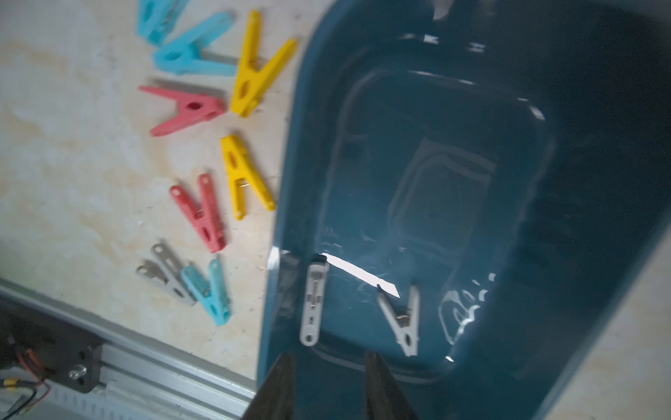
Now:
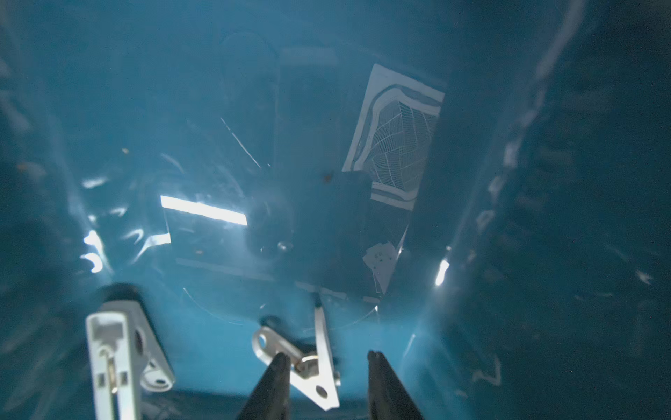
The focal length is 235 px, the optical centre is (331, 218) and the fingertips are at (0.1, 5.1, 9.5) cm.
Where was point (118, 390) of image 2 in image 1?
[315, 304]
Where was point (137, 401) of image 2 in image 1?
[322, 311]
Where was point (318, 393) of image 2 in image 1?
[406, 340]
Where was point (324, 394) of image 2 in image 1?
[409, 343]
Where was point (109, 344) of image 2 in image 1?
[317, 280]
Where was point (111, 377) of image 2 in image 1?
[312, 297]
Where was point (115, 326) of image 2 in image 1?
[319, 272]
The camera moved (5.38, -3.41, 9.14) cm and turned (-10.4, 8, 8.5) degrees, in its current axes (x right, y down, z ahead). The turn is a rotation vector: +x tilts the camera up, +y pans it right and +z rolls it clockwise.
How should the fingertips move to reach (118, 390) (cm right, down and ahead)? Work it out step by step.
Match in image 1: (315, 304)
Lens distortion: small
Without the rotation = (315, 304) rotated by (10.4, -8, -8.5) degrees = (293, 263)
Parallax in x = 293 - 118 = 175 px
Pixels from centre = 293 - 331 = -38 px
Depth = (focal length * move right - pixels from centre * move ahead) / parallax = (235 * 5.38 - (-38) * 9.14) / 175 = (1264.3 - (-347.32)) / 175 = 1611.62 / 175 = 9.2 cm
Right of the camera ~ -8.4 cm
Down from the camera ~ 6.3 cm
From the fingertips = (right, down, depth) - fingertips = (-8.4, 6.3, 9.2) - (0.1, 5.1, 9.5) = (-8.5, 1.2, -0.3) cm
Between the fingers? no
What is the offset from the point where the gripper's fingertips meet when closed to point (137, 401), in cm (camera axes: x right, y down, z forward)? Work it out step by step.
Match in image 1: (322, 311)
Lens distortion: small
Without the rotation = (322, 311) rotated by (10.4, -8, -8.5) degrees = (300, 268)
Parallax in x = 300 - 137 = 163 px
Pixels from centre = 300 - 331 = -31 px
Depth = (focal length * move right - pixels from centre * move ahead) / parallax = (235 * 5.38 - (-31) * 9.14) / 163 = (1264.3 - (-283.34)) / 163 = 1547.64 / 163 = 9.5 cm
Right of the camera ~ -7.9 cm
Down from the camera ~ 6.9 cm
From the fingertips = (right, down, depth) - fingertips = (-7.9, 6.9, 9.5) - (0.1, 5.1, 9.5) = (-8.0, 1.8, 0.0) cm
Between the fingers? no
